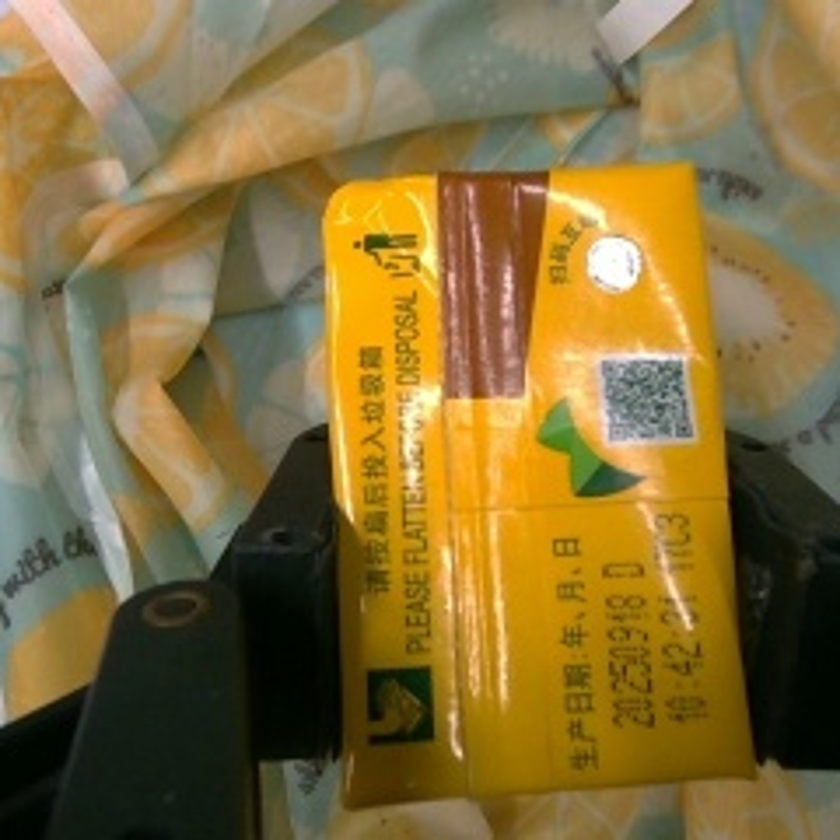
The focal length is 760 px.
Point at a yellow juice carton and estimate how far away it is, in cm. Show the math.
Location: (540, 638)
Opposite edges: (505, 178), (549, 788)
Span in the image = √((549 - 505)² + (788 - 178)²) = 612 px
Physical span ≈ 6.3 cm
Depth = focal length × physical span / span in the image = 760 × 6.3 / 612 = 7.8 cm
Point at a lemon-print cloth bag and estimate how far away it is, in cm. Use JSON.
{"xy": [124, 148], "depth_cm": 13.9}
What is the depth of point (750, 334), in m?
0.154
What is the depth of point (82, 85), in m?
0.130
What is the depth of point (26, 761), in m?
0.062
